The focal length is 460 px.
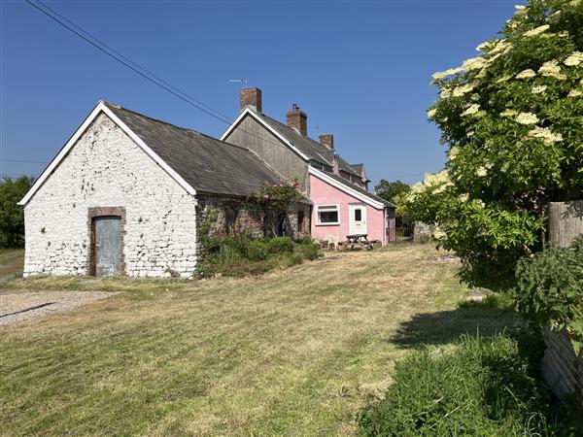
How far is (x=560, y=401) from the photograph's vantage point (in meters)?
3.59

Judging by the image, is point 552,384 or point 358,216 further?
point 358,216

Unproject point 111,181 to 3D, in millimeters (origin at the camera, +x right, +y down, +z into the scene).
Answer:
(-6447, -1338, 16484)

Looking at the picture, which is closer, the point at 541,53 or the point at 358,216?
the point at 541,53

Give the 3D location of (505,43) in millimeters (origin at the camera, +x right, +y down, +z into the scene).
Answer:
(2047, -1675, 4402)

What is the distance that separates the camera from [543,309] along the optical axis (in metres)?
2.87

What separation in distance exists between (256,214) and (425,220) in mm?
15206

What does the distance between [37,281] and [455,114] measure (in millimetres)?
15779

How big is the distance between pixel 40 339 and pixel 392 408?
20.8 feet

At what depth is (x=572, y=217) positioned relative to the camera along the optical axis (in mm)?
3535

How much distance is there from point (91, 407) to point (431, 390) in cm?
340

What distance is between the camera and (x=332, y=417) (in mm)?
4230

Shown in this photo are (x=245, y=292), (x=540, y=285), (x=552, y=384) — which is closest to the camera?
(x=540, y=285)

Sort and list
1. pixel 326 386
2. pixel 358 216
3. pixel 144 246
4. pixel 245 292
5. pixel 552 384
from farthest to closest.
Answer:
1. pixel 358 216
2. pixel 144 246
3. pixel 245 292
4. pixel 326 386
5. pixel 552 384

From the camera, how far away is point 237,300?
1080cm

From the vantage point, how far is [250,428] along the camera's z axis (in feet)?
13.5

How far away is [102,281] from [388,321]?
1076 centimetres

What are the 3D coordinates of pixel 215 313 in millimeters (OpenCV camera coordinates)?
(-1552, 1927, 9375)

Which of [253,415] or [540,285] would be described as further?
[253,415]

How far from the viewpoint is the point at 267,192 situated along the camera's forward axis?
65.6 feet

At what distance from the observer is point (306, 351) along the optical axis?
6.38 metres

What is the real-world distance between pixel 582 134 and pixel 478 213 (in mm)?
1055

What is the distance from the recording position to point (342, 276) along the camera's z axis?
566 inches
